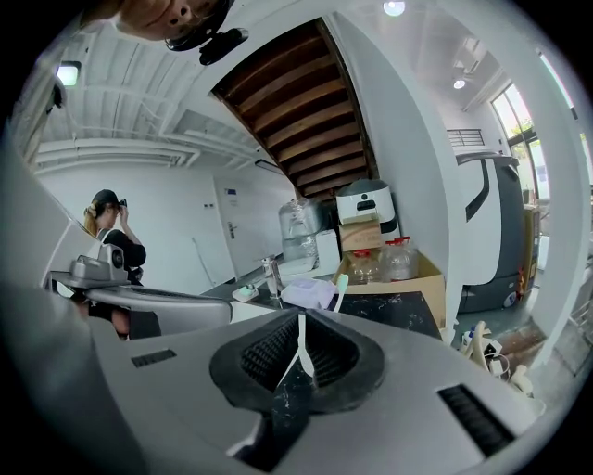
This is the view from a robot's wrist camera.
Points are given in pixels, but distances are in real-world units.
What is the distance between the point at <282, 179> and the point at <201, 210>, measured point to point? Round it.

2.8 m.

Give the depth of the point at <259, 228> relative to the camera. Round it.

3.3 m.

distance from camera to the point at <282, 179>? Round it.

4.3 m.

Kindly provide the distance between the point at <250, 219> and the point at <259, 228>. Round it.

0.3 m.

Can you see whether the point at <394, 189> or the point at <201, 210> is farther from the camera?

The point at <201, 210>.

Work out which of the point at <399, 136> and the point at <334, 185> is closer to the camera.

The point at <399, 136>.

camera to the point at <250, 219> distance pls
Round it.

3.1 m.

